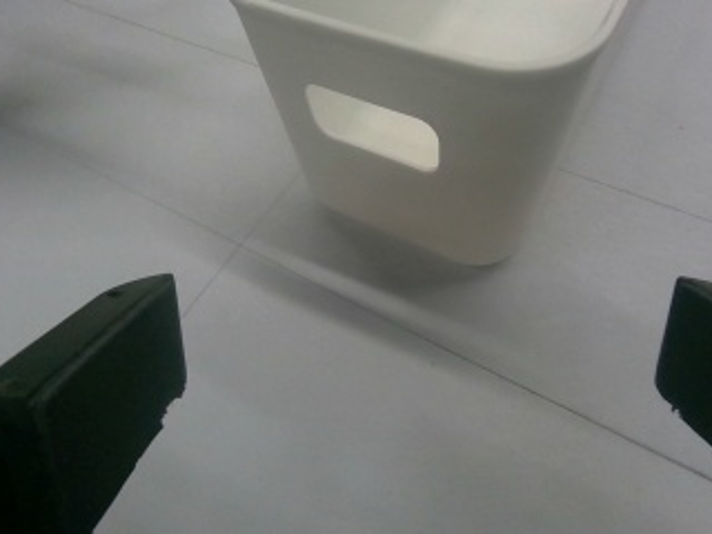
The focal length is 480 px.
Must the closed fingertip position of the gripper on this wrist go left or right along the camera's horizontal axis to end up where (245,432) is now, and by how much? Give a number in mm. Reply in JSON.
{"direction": "left", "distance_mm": 49}

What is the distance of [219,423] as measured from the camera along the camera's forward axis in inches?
6.42

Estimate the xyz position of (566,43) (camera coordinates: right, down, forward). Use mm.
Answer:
(103, -110, 232)

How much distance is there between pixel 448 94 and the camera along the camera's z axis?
10.6 cm

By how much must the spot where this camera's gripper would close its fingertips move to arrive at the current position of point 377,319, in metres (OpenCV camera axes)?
(-0.005, 0.010, 0.062)

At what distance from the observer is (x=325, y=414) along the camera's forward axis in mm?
160

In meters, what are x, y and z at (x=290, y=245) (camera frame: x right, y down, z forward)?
(-0.026, -0.008, 0.195)

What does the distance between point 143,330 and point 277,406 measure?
0.10 meters

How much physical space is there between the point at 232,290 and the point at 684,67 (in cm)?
22.6

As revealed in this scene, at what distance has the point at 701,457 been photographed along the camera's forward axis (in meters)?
0.14

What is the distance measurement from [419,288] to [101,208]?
146mm

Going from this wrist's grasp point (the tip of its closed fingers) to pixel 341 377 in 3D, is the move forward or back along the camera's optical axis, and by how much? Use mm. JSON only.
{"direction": "forward", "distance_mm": 54}

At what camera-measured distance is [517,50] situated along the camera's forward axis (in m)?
0.23

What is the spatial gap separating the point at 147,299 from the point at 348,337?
10.1 cm

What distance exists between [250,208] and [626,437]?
16.2 cm

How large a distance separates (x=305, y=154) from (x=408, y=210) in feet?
0.13

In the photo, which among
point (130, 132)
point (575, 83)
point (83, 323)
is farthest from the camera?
point (130, 132)

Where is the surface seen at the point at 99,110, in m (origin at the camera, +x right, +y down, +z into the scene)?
(-0.132, -0.081, 0.252)

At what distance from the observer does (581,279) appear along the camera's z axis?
17.3cm

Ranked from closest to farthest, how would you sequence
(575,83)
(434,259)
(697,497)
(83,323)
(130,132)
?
(83,323) → (575,83) → (697,497) → (434,259) → (130,132)

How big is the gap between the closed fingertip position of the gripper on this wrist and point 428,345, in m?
0.06

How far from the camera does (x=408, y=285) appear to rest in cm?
18.0

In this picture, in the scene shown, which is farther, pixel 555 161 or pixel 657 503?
pixel 555 161

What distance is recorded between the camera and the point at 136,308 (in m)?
0.07

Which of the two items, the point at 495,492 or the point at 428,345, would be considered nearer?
the point at 495,492

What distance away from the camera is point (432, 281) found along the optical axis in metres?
0.18

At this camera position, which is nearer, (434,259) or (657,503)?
(657,503)
